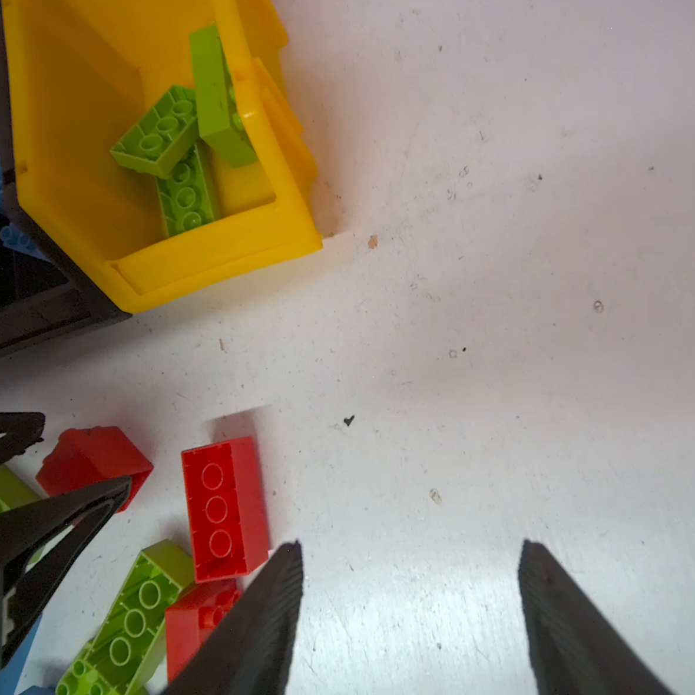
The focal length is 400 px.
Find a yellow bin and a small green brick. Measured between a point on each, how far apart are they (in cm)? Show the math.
Yellow bin: at (100, 53), depth ≈ 24.3 cm
Small green brick: at (222, 126), depth ≈ 22.0 cm
Offset across the image ≈ 10.1 cm
Depth offset = 24.3 − 22.0 = 2.3 cm
Distance = √(offset across the image² + depth offset²) = √(10.1² + 2.3²) = 10.4 cm
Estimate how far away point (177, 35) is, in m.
0.26
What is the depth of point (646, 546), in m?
0.19
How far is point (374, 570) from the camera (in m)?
0.21
